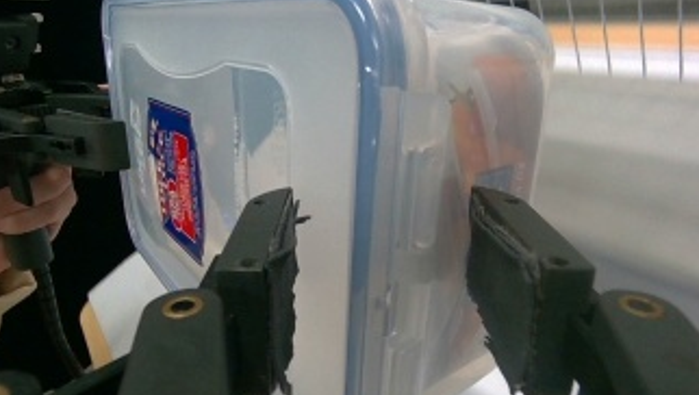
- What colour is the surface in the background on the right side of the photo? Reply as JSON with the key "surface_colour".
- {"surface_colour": "white"}
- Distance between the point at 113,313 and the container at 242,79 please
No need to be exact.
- 0.44 m
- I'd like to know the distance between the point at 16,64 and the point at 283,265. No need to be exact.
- 0.28 m
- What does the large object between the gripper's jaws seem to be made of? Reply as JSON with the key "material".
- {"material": "plastic"}
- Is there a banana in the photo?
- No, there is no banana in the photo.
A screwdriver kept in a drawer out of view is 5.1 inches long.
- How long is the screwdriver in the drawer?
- The screwdriver is 5.1 inches long.
